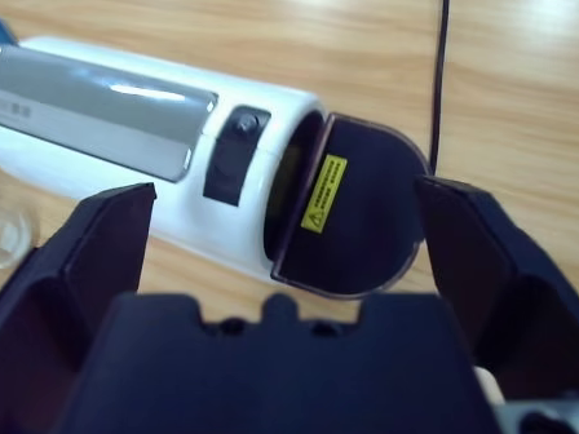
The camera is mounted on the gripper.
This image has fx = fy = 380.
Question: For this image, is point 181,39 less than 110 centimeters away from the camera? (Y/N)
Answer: Y

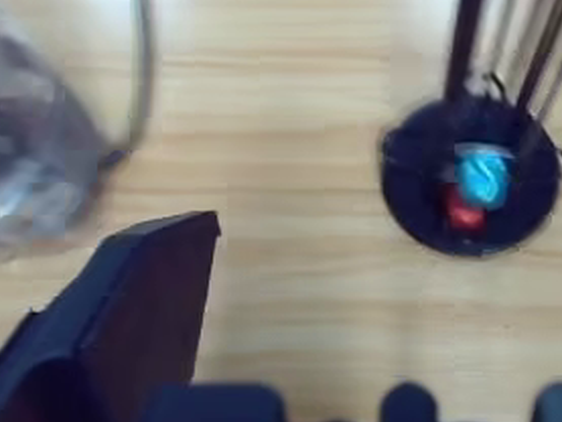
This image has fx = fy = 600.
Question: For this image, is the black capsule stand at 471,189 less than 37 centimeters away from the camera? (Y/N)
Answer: Y

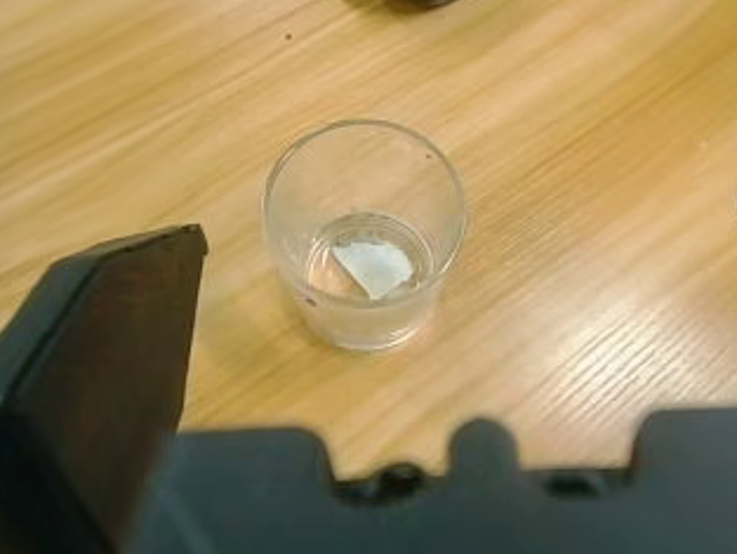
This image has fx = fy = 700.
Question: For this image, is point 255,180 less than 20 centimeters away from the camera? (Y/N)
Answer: N

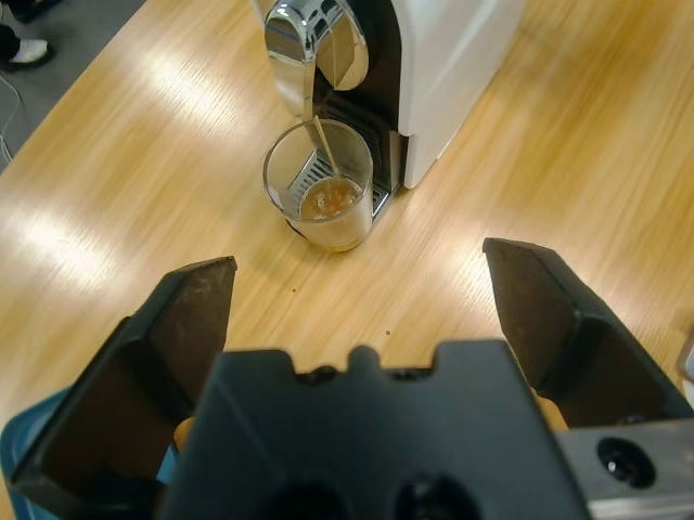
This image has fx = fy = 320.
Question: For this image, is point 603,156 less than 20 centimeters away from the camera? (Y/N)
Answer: N

